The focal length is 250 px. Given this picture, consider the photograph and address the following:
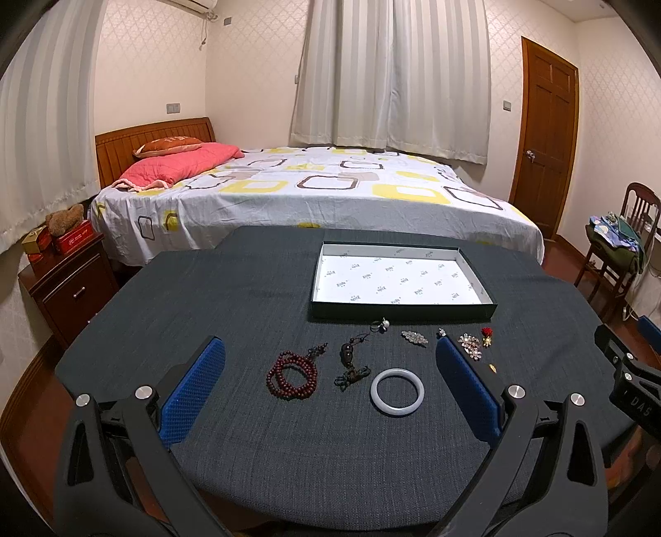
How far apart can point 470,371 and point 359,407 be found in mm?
236

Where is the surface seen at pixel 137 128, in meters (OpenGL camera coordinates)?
(-1.281, 0.917, -1.135)

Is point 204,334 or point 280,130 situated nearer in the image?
point 204,334

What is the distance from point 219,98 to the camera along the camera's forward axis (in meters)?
1.832

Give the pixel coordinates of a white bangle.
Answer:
[397,392]

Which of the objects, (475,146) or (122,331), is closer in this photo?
(122,331)

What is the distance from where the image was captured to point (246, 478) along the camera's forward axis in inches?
7.36

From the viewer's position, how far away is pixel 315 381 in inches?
11.77

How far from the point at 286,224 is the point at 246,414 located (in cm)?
62.5

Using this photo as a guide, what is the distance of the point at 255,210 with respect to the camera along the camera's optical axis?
80.2 cm

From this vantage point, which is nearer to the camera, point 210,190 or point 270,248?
point 270,248

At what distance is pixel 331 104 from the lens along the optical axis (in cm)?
176.9

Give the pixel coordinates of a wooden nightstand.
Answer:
(70, 285)

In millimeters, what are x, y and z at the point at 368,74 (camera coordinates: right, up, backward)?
(296, 1517, -1576)

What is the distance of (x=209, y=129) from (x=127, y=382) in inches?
94.22

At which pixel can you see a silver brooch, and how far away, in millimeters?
(414, 337), 364 millimeters

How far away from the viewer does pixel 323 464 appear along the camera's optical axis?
0.210 m

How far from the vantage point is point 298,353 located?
1.134 feet

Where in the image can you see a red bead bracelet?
(292,374)

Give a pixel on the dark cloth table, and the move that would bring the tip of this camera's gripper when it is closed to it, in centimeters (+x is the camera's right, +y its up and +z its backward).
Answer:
(248,313), offset (-13.9, -4.4, -28.0)

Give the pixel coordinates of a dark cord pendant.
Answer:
(349, 363)

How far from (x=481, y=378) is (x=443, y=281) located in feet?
1.517

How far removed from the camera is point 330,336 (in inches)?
14.80
